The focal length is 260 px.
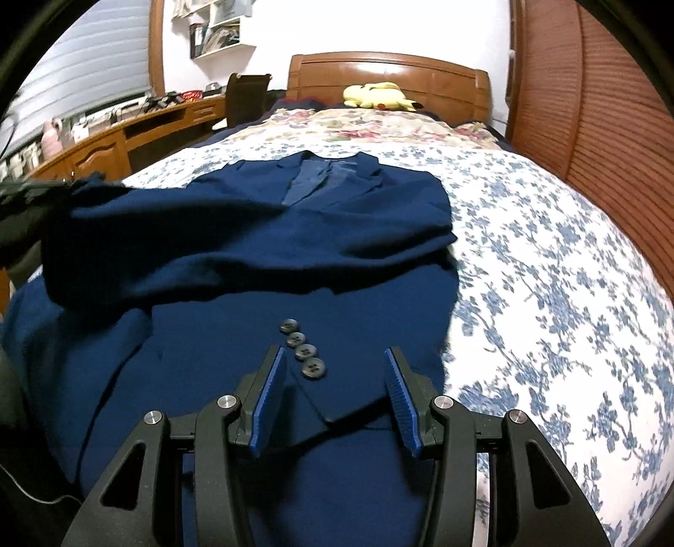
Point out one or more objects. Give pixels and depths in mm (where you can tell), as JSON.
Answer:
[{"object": "sleeve cuff", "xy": [337, 404], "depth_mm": 113}, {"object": "headboard", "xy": [392, 72], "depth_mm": 1427}, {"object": "yellow plush toy", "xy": [377, 96], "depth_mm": 1310}, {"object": "wooden desk", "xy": [127, 135]}, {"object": "floral quilt", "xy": [379, 126]}]

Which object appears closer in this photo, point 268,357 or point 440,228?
point 268,357

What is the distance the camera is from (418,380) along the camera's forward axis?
0.291 feet

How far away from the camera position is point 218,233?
196 millimetres

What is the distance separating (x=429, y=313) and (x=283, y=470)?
0.136m

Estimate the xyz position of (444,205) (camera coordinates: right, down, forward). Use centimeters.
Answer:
(12.5, -8.2, 28.2)

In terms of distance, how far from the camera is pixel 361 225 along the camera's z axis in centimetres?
22.5

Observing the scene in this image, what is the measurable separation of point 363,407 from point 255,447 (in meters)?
0.063

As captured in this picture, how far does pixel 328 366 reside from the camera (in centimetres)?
13.2

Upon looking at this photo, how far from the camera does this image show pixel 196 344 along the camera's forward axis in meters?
0.141

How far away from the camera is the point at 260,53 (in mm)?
1589

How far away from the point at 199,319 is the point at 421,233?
194 mm

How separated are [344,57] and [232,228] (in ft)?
6.622

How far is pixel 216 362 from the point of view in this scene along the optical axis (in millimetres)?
133

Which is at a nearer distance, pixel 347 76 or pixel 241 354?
pixel 241 354

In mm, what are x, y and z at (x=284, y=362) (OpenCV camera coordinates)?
(-22, 37, 109)

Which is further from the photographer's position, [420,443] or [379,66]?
[379,66]

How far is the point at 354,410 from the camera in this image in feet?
0.360
